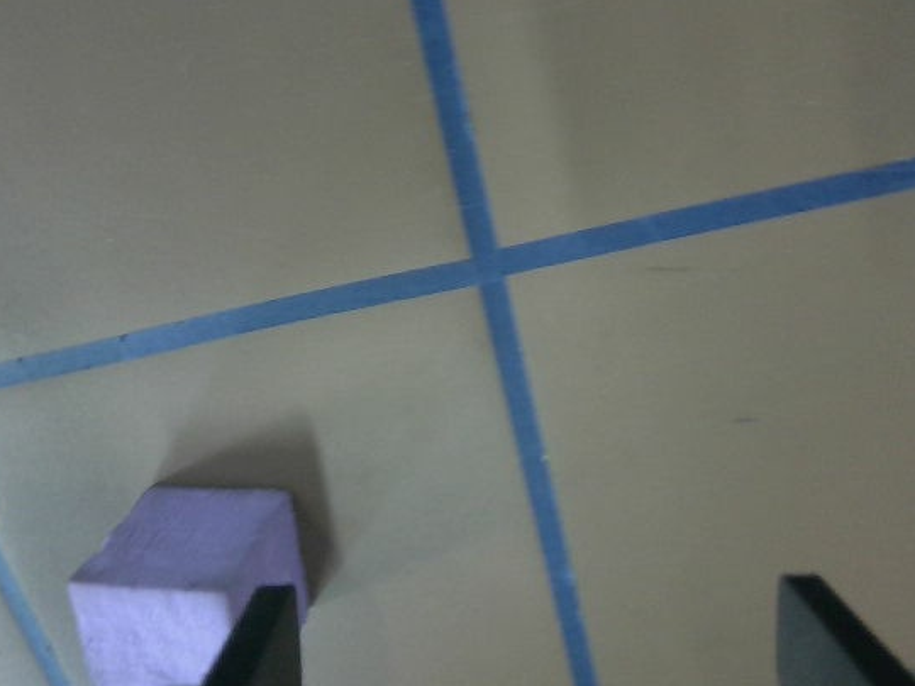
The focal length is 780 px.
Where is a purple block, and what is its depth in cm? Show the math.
Pixel: (158, 598)
Edges: (75, 614), (299, 554)
Apparent size = √((299 − 75)² + (614 − 554)²) = 232 px
Actual size ≈ 8.0 cm
Distance = focal length × actual size ÷ apparent size = 780 × 8.0 ÷ 232 = 26.9 cm
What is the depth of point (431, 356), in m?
0.281
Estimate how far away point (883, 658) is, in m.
0.113
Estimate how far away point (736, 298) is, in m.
0.263
